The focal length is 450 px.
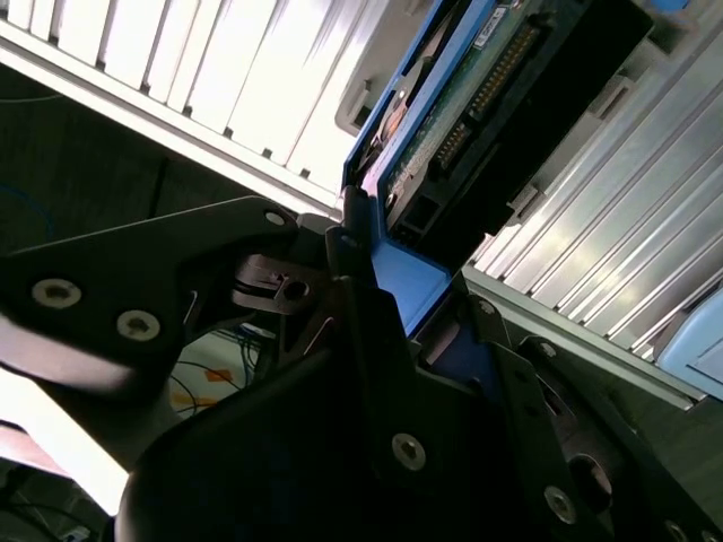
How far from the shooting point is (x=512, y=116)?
114 mm

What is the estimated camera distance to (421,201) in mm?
129

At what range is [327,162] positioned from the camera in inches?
16.83

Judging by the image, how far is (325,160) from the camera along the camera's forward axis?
1.400ft

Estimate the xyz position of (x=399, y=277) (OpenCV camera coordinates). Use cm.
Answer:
(1.2, 0.3, 13.4)

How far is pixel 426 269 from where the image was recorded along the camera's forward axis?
13.2 cm

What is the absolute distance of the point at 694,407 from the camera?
0.572m

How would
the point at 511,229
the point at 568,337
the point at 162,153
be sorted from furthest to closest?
the point at 162,153 > the point at 568,337 > the point at 511,229

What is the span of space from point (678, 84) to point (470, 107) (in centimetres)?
37.9

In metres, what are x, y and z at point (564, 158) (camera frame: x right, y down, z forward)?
(0.188, -0.101, 0.410)

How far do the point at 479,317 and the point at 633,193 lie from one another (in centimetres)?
40.2

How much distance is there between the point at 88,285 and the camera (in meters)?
0.072

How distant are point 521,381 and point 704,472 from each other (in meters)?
2.454

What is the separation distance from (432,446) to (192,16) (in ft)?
1.339

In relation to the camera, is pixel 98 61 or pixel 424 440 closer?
pixel 424 440

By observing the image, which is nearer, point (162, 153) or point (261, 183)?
point (261, 183)

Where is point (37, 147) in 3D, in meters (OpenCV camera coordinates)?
(-0.917, -0.344, 1.255)

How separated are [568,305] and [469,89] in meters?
0.444

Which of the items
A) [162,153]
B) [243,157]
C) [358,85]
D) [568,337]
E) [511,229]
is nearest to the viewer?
[358,85]

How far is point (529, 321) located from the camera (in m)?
0.516

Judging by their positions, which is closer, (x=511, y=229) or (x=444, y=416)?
(x=444, y=416)

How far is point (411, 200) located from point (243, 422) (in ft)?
0.275

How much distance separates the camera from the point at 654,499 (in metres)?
0.088
